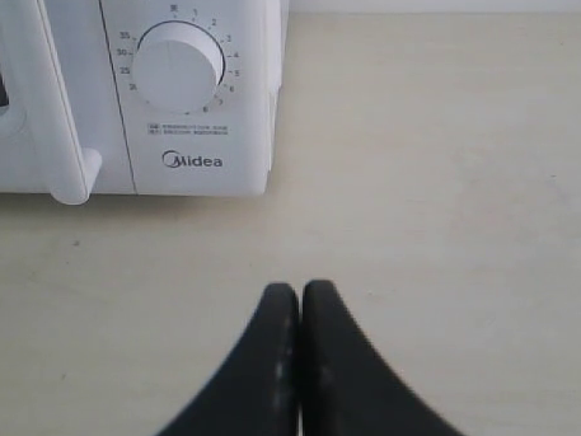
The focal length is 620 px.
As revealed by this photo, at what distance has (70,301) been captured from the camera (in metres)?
0.341

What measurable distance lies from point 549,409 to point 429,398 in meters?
0.053

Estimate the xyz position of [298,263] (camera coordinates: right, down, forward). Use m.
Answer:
(0.004, 0.026, 0.360)

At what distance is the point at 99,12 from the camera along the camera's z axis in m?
0.307

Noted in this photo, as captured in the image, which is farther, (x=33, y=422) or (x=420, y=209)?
(x=420, y=209)

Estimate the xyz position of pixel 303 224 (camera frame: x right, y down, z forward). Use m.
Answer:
(0.008, 0.004, 0.386)

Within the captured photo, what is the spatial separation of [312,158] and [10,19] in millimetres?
218

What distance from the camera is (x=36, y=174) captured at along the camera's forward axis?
0.376m

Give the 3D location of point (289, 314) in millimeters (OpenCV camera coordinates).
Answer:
(0, 15, 103)

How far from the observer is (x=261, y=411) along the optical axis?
7.7cm

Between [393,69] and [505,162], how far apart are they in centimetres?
15.5

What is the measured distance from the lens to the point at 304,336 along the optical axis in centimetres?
9.8

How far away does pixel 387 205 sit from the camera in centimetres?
39.9

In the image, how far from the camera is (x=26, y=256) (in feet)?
1.206

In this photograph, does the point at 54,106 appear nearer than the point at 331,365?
No

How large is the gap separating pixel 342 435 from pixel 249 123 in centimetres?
29.1

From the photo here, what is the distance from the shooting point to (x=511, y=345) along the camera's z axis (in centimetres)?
31.6

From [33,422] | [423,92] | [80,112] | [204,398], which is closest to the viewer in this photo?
[204,398]

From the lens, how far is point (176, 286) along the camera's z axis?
1.142 feet

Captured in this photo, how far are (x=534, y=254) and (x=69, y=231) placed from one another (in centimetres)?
27.4

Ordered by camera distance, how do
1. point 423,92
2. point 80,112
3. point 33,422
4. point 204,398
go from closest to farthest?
point 204,398 < point 33,422 < point 80,112 < point 423,92

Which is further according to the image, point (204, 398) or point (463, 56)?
point (463, 56)

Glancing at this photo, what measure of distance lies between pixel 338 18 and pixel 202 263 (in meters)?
0.369
